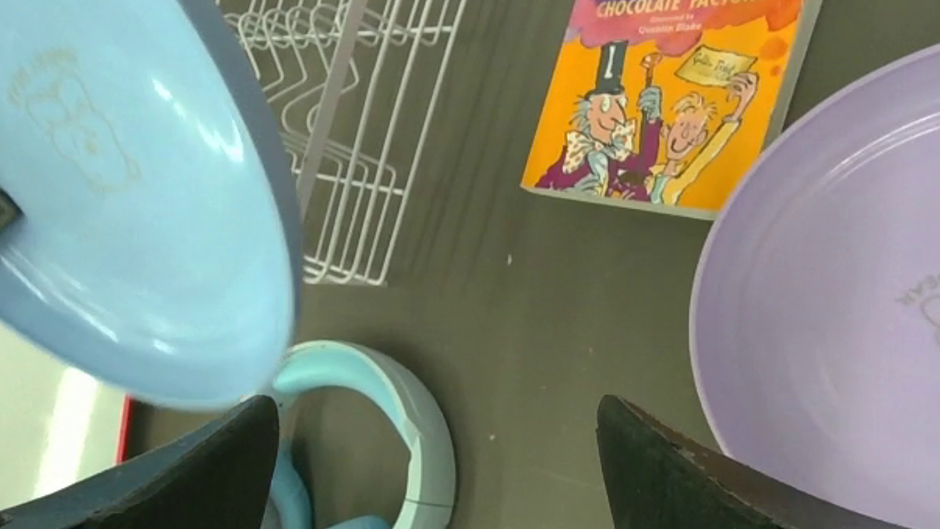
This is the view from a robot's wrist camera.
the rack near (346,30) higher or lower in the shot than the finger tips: higher
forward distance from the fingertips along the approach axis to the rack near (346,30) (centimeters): 25
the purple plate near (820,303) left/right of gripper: right
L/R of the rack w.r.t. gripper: left
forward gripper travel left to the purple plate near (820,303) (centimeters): 9
